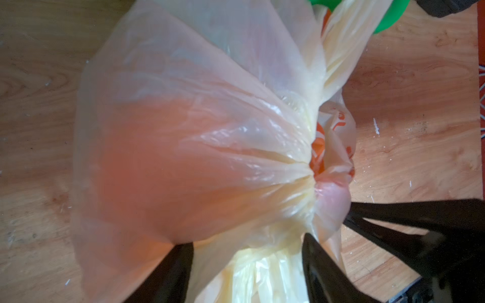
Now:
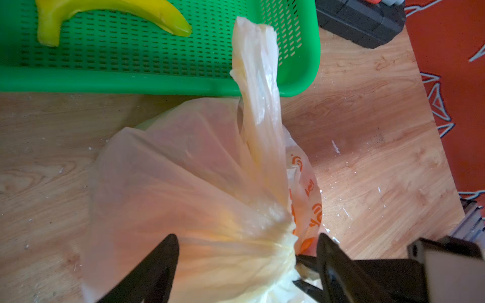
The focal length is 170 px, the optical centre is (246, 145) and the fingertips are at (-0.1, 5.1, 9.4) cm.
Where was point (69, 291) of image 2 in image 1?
[53, 235]
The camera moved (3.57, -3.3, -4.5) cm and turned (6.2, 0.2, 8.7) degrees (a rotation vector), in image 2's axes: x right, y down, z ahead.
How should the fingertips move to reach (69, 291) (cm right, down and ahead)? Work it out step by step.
In image 1: (53, 235)
Lens distortion: small
Without the rotation = (53, 235) rotated by (-6.2, -0.2, -8.7) degrees = (55, 292)
Parallax in x = 55 - 69 = -14 px
Pixels from centre = 55 - 246 = -191 px
Depth = (focal length * move right - pixels from centre * move ahead) / parallax = (170 * 3.57 - (-191) * (-4.5)) / (-14) = (606.9 - 859.5) / (-14) = -252.6 / (-14) = 18.0 cm
Right of the camera ~ -18.8 cm
Down from the camera ~ 14.3 cm
Offset = (right, down, depth) - fingertips = (-18.8, 14.3, 18.0) - (-0.1, 5.1, 9.4) = (-18.7, 9.2, 8.6) cm
Is that point where the fingertips would close? no
